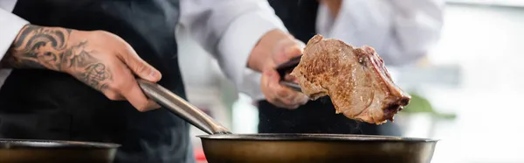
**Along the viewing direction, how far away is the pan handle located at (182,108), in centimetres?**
about 128.2 cm

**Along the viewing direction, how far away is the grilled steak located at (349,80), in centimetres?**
about 114.3 cm

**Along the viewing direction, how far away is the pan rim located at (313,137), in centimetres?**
about 112.2 cm

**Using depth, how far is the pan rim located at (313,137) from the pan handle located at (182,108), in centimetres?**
about 23.2 cm

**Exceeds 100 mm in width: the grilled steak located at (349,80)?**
no

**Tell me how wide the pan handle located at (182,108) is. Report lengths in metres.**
about 0.022 m

